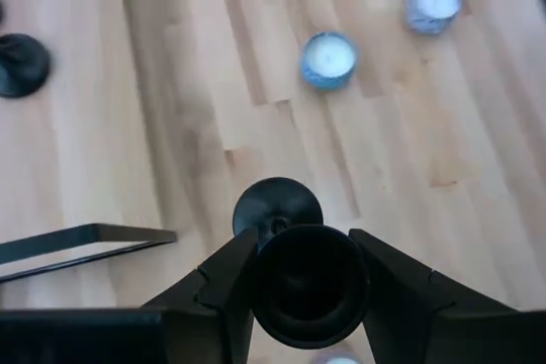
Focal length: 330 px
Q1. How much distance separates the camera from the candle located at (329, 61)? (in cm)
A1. Somewhere near 36.7 centimetres.

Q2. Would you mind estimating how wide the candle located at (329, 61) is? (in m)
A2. Somewhere near 0.060 metres.

